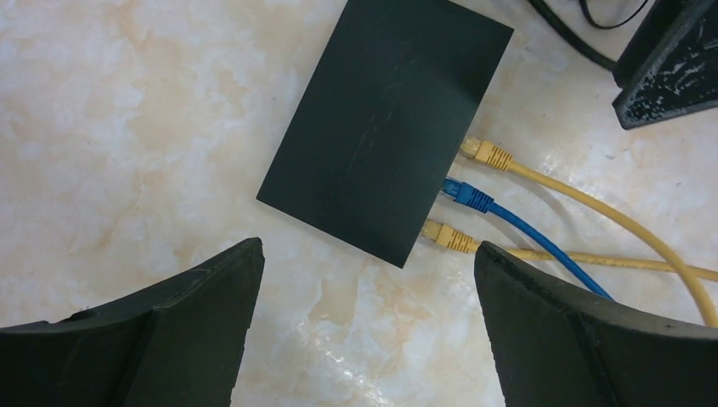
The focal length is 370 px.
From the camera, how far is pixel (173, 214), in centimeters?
25.3 centimeters
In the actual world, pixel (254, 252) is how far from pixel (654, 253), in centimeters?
25.0 centimeters
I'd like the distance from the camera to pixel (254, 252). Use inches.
5.5 inches
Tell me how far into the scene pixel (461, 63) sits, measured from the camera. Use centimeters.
21.8 centimeters
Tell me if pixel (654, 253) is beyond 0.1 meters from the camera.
yes
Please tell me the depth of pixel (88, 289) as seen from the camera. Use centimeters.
25.6 centimeters
